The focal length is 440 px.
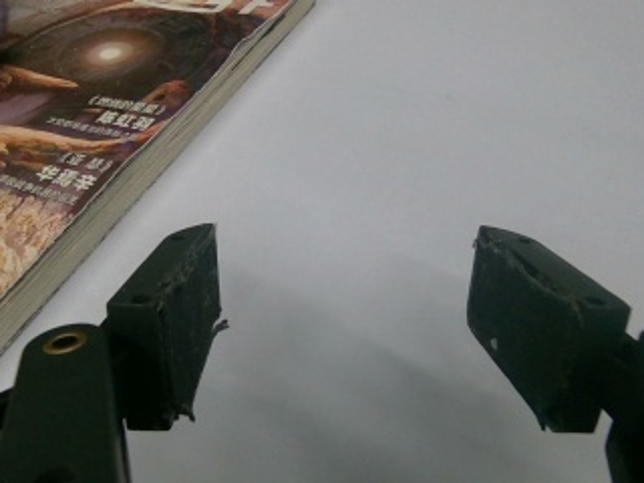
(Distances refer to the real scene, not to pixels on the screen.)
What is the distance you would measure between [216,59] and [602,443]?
19.1cm

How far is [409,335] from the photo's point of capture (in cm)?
12.5

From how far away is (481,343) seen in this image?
9.4 centimetres

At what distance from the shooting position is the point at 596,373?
2.67 inches

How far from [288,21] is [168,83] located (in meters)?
0.080

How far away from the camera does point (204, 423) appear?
0.108 m

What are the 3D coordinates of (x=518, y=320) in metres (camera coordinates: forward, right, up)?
(0.080, 0.036, -0.014)

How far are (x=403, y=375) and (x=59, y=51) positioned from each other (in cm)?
21.3

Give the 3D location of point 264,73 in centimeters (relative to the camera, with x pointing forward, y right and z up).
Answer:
(20.5, -2.7, 7.9)

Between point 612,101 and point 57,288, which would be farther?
point 612,101

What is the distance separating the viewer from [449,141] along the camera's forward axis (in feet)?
0.582

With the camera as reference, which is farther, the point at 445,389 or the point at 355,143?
the point at 355,143

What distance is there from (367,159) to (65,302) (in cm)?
11.4

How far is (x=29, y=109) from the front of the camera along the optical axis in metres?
0.175

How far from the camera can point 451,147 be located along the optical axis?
0.176m

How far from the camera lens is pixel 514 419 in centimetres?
11.1

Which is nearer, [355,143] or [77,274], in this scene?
[77,274]

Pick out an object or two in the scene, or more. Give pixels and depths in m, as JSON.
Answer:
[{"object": "magazine", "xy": [35, 151], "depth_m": 0.158}]
